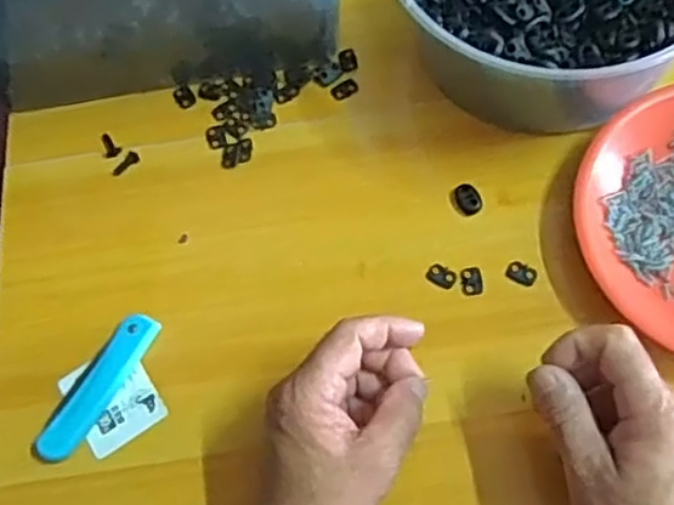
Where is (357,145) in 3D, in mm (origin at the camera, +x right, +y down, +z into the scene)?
(15, -73, 545)

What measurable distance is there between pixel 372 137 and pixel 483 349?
0.543 ft

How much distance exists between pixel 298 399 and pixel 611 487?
0.517 feet

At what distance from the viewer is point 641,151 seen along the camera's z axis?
51.8cm

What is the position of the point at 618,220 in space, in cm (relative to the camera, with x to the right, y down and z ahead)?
(17.8, -2.0, 49.4)

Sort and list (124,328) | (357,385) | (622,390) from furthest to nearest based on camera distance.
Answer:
(124,328) → (357,385) → (622,390)

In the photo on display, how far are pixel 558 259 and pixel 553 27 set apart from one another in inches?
5.64

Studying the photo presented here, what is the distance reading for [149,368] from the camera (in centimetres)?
50.2

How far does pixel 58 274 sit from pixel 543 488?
0.33 m

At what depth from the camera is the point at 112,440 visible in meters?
0.48

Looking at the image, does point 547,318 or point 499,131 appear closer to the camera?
point 547,318

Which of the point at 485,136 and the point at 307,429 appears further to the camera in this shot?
the point at 485,136

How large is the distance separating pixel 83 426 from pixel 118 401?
25 mm

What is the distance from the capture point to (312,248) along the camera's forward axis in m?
0.52

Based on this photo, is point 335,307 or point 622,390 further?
point 335,307

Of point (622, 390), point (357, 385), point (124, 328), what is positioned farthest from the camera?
point (124, 328)

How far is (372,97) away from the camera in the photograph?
0.56m

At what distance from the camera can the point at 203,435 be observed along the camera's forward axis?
48.0 centimetres

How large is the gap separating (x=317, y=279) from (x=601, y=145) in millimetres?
199

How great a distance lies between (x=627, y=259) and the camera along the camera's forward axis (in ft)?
1.59

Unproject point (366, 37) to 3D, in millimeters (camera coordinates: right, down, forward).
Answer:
(22, -158, 589)

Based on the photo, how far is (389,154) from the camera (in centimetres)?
53.9

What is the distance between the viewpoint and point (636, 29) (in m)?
0.48
